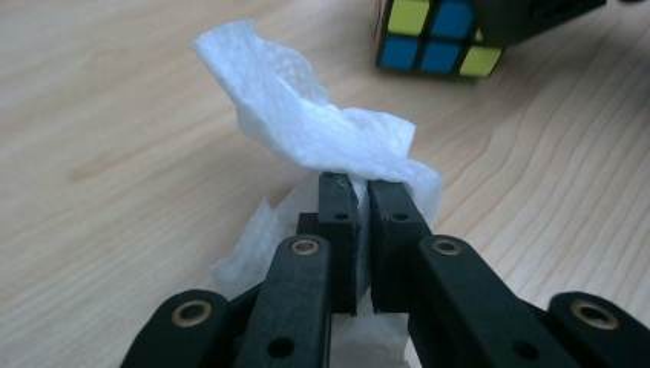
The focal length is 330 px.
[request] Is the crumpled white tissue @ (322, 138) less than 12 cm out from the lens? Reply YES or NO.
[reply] YES.
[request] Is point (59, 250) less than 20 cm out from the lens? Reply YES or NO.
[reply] YES.
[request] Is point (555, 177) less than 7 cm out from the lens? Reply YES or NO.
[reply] NO.
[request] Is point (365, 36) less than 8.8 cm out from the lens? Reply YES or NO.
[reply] NO.
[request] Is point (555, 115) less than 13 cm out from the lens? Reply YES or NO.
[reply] NO.
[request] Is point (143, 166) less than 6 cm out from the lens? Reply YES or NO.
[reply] NO.
